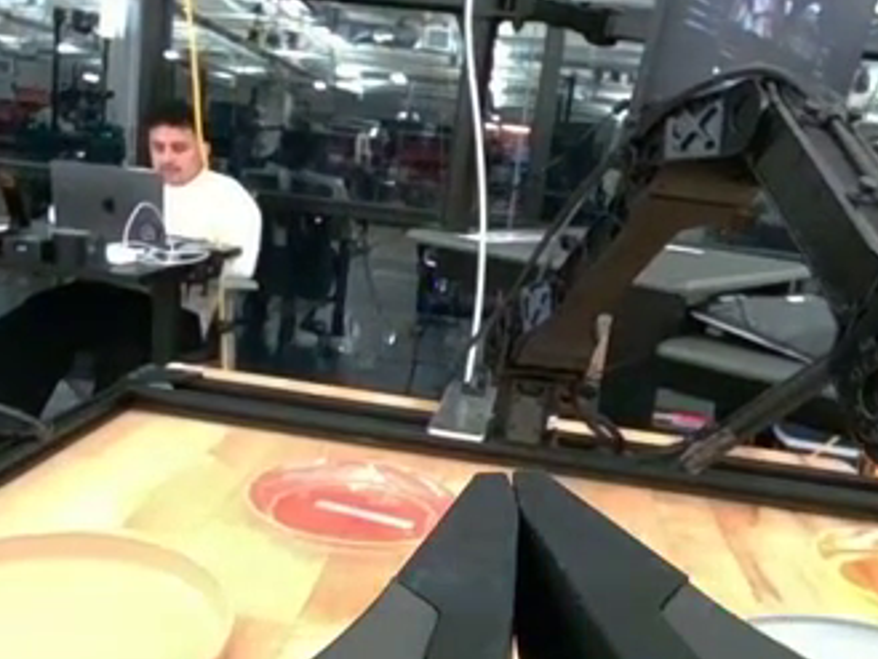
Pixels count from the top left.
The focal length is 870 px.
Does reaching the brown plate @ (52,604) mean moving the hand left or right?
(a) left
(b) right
(a) left

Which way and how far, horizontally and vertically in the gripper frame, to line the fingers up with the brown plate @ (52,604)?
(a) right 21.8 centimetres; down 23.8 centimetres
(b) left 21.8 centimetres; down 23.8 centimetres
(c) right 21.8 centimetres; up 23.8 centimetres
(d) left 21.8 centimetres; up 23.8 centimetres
(b) left 21.8 centimetres; down 23.8 centimetres

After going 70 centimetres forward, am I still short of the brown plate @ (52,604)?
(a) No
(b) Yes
(a) No

